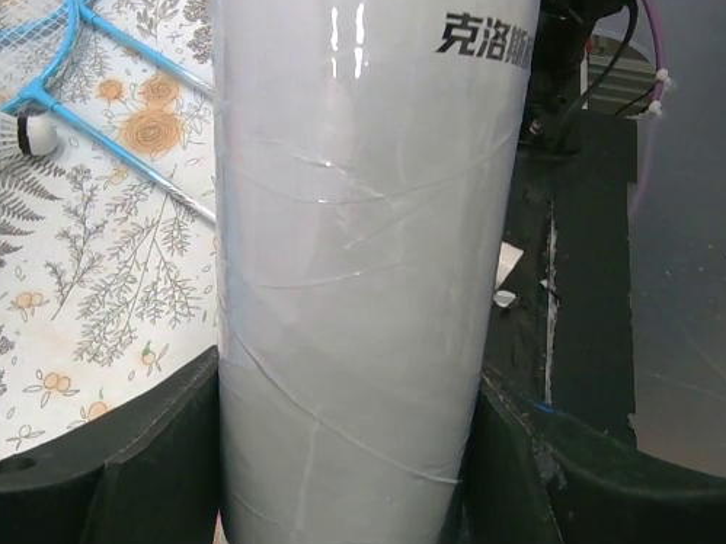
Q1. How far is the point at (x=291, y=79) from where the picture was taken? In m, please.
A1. Roughly 0.085 meters from the viewpoint.

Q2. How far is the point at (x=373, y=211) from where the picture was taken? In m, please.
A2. Roughly 0.087 meters from the viewpoint.

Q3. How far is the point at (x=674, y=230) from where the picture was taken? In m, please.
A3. Roughly 0.418 meters from the viewpoint.

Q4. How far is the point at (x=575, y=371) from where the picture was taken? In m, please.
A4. Roughly 0.361 meters from the viewpoint.

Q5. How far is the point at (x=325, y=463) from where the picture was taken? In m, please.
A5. Roughly 0.097 meters from the viewpoint.

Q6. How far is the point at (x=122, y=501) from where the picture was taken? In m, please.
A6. Roughly 0.071 meters from the viewpoint.

